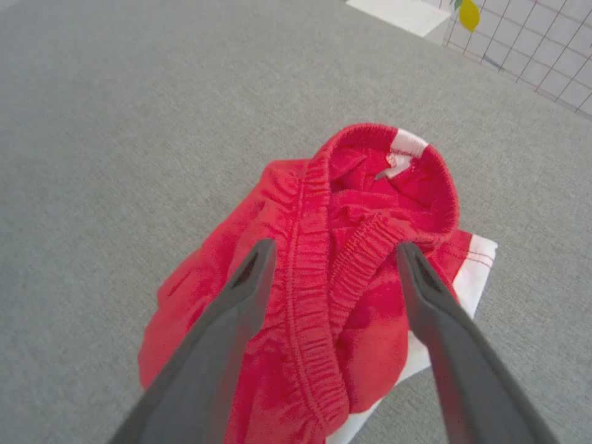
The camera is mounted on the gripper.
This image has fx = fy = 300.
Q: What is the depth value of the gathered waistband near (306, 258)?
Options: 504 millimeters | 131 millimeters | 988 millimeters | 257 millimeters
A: 131 millimeters
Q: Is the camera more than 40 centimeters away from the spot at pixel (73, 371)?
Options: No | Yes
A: No
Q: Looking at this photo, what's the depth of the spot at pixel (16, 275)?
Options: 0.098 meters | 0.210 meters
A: 0.210 meters
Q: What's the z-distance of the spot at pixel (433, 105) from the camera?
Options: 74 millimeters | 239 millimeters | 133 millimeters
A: 239 millimeters
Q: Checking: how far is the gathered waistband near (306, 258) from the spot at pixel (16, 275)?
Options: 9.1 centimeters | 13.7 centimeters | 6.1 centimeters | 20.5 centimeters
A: 20.5 centimeters
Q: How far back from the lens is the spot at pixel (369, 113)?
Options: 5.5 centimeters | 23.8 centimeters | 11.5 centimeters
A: 23.8 centimeters
